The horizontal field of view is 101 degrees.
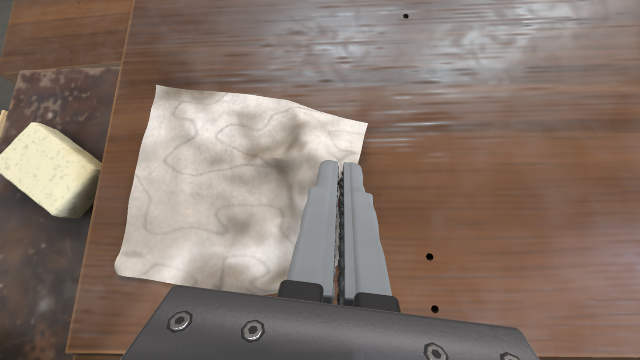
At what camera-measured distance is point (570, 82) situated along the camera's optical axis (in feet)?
0.72

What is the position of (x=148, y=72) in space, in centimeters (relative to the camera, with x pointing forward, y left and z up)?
(23.5, 15.4, 9.6)

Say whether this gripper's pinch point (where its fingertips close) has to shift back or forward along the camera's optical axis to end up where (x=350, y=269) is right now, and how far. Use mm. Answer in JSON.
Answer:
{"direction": "back", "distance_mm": 83}

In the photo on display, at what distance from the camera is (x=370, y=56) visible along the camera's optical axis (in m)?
0.23

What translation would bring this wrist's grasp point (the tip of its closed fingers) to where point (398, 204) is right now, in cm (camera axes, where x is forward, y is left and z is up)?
(3.2, -4.7, -2.3)

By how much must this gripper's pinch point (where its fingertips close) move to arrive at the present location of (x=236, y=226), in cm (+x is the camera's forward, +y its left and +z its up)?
(3.2, 7.6, -4.0)

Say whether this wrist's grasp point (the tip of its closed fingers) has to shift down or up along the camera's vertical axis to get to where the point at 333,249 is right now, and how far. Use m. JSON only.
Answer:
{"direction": "down", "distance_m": 0.029}

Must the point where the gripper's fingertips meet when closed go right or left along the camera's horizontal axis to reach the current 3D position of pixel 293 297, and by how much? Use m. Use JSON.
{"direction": "left", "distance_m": 0.020}

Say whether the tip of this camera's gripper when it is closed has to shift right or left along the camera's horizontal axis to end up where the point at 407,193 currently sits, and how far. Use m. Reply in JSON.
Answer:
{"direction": "right", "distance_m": 0.055}

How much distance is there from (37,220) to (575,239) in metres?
0.47

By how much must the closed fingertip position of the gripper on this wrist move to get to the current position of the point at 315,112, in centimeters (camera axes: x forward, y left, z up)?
(5.1, 1.6, 5.2)

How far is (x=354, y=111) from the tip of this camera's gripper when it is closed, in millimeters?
76

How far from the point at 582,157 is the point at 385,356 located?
249 mm

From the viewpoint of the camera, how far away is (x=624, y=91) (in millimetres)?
215

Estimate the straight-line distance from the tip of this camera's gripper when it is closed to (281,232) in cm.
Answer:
6.7

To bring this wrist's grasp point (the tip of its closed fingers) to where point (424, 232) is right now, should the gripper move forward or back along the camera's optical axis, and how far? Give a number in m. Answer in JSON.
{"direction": "forward", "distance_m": 0.027}

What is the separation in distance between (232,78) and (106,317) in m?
0.21

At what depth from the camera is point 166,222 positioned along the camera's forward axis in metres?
0.20

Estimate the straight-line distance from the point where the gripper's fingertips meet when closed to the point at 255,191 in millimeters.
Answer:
75

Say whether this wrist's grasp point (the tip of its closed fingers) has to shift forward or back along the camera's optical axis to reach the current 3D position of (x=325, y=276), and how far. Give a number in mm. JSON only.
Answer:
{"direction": "back", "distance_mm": 87}
